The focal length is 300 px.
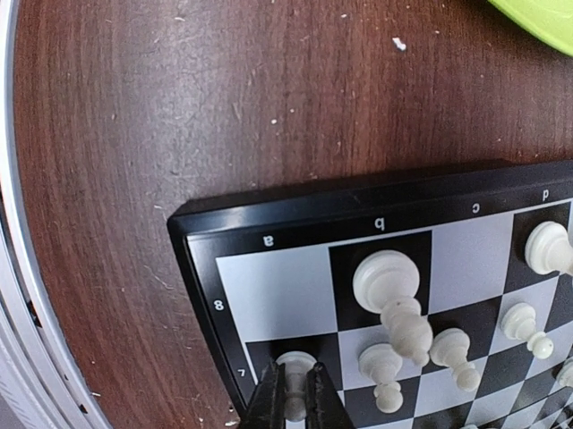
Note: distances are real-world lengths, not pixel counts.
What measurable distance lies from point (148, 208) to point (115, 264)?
0.03 m

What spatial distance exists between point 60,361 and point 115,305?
75mm

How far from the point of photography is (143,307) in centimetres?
11.2

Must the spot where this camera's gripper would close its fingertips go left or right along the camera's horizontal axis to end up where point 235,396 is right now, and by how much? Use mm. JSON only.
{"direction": "left", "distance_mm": 24}

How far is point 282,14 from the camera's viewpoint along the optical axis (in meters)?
0.08

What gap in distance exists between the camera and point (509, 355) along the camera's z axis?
0.10 meters

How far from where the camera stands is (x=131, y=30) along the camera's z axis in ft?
0.27

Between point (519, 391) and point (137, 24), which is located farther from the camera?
point (519, 391)

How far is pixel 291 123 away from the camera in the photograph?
91 millimetres

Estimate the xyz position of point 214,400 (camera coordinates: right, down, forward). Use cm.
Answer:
(-3.8, 9.4, 12.8)

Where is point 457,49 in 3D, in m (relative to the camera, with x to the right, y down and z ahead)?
(0.056, -0.055, 0.082)

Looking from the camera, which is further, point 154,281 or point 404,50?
point 154,281

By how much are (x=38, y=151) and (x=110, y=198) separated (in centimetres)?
4.2

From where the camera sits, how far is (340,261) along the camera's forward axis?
8.6 centimetres

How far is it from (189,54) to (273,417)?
0.11m

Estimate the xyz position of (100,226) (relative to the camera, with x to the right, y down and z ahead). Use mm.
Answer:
(-74, 6, 102)

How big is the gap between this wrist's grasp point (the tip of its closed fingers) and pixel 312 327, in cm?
1.8

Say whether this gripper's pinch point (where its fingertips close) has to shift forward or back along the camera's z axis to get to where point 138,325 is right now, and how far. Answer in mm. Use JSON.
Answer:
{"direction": "forward", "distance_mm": 23}

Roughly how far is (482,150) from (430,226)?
0.127 feet

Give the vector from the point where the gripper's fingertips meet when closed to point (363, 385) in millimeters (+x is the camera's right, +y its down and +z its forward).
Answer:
(26, 12, 10)

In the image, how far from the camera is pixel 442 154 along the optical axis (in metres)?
0.09

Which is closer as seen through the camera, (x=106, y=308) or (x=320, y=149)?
(x=320, y=149)

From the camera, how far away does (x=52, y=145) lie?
0.09 metres

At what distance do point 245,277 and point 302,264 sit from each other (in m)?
0.02

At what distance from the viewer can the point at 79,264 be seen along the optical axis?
10.7 centimetres
